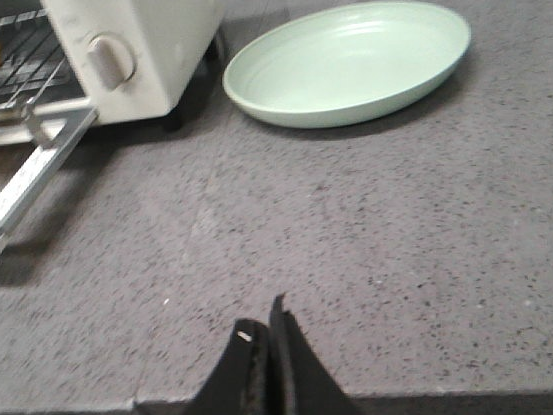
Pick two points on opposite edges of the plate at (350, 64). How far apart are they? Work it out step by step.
Real size ≈ 18.9 cm
Edge pixels: (226, 91), (470, 37)
Size in pixels = √((470 - 226)² + (91 - 37)²) = 250 px
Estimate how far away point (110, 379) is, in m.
0.243
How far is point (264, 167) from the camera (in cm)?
35.4
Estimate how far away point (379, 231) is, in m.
0.276
